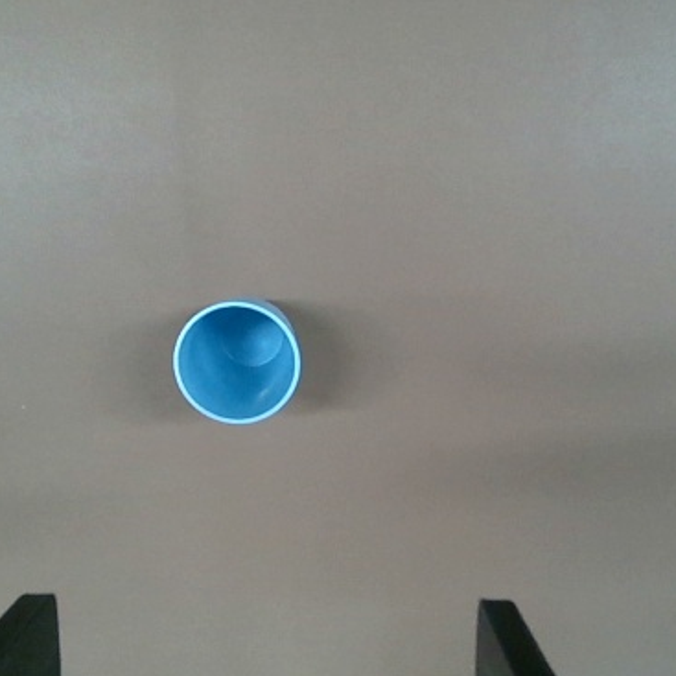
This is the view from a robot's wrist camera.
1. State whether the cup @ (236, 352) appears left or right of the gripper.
Left
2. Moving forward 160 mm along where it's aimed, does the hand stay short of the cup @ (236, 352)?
Yes
